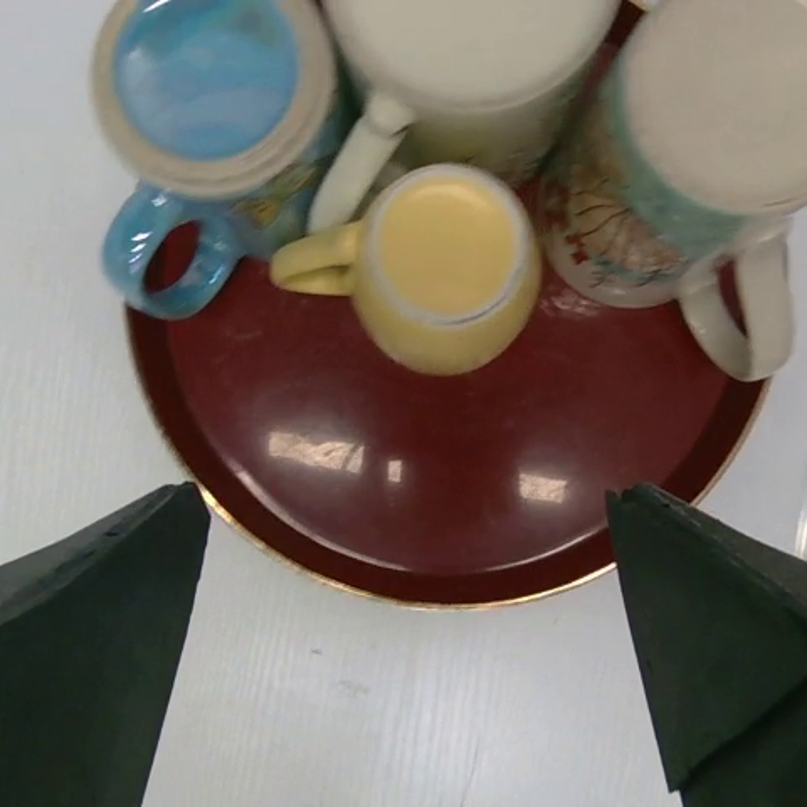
If a divider is placed between the mug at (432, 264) and the blue butterfly cup, on which side of it in the image does the mug end up, left or right?

right

Using the usual image convention with the origin at the top-left corner, which has a smaller row index: the blue butterfly cup or the white handle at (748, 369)?

the blue butterfly cup

Turn the picture a full 360 degrees. Is the white handle now to the right or left of the blue butterfly cup?

right

